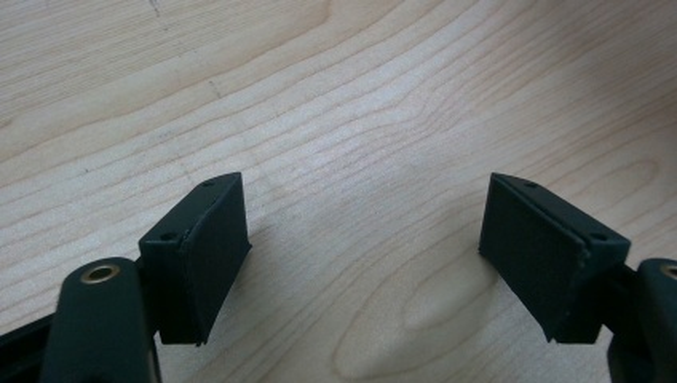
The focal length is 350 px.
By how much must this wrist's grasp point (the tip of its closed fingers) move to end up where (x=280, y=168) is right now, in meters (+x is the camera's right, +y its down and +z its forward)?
(-0.029, -0.015, 0.004)

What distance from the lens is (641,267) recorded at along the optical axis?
0.061 metres

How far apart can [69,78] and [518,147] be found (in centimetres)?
17.1

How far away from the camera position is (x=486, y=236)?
0.101 meters

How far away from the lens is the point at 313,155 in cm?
11.9

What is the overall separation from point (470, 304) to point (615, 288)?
0.135 ft

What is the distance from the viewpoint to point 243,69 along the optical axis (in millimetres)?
137

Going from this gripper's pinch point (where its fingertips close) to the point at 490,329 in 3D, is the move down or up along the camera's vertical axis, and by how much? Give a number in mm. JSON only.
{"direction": "down", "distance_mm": 30}

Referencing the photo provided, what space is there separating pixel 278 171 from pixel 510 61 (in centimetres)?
10.5

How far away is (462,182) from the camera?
11.5 centimetres

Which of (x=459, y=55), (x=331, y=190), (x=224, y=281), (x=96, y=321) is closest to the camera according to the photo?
(x=96, y=321)

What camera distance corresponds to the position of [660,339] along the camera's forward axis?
0.051 m

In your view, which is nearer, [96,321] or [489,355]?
[96,321]

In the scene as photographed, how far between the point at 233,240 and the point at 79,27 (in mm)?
136

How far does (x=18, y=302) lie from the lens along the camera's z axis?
9.7 centimetres

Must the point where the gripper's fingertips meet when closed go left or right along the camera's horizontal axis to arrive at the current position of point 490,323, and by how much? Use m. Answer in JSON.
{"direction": "right", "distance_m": 0.033}

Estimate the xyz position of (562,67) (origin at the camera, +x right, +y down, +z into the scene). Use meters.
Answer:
(0.091, -0.051, 0.140)

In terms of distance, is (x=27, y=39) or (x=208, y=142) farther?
(x=27, y=39)

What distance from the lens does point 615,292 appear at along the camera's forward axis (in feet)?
0.202

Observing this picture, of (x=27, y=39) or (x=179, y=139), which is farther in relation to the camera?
(x=27, y=39)

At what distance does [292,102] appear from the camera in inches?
5.11

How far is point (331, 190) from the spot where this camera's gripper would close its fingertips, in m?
0.014

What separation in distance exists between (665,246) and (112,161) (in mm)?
180

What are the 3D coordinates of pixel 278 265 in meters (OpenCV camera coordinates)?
(-0.018, 0.022, 0.102)

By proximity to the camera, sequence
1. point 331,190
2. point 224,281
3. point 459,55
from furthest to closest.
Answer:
1. point 459,55
2. point 331,190
3. point 224,281

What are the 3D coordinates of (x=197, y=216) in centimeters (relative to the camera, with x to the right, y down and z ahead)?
(-2.8, 0.5, 6.8)

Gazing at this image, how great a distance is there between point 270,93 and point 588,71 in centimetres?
12.8
